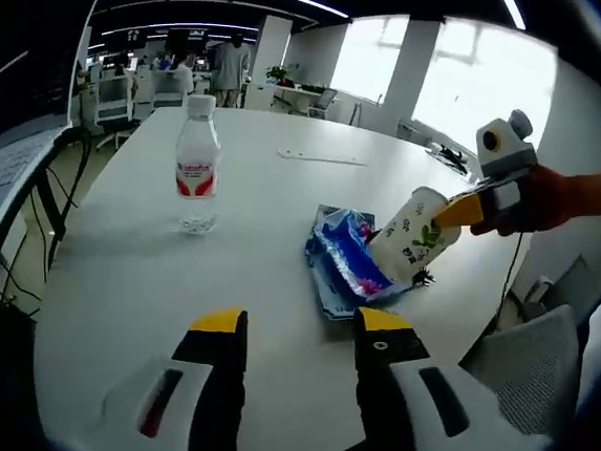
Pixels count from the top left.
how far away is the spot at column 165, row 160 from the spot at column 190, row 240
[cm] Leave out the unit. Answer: 26.4
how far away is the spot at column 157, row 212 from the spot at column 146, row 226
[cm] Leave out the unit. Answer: 3.4
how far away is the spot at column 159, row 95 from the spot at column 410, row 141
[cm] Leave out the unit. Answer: 294.0
